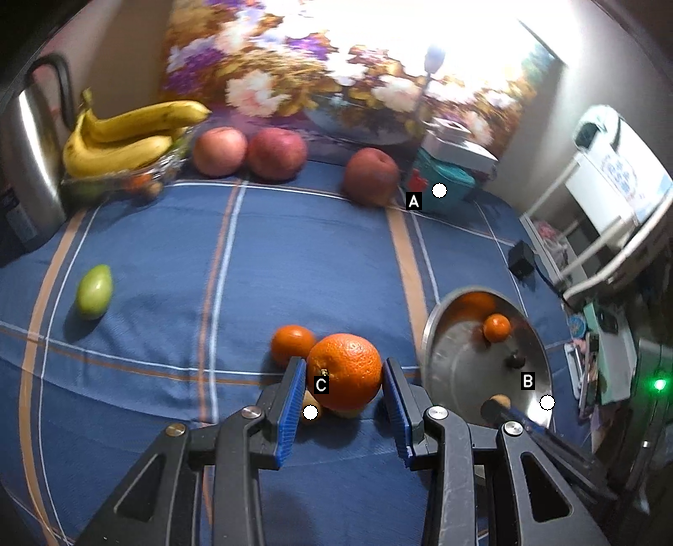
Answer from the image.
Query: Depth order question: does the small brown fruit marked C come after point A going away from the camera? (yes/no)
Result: No
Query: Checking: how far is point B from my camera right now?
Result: Depth: 9.5 inches.
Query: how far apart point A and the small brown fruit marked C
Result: Approximately 13.3 inches.
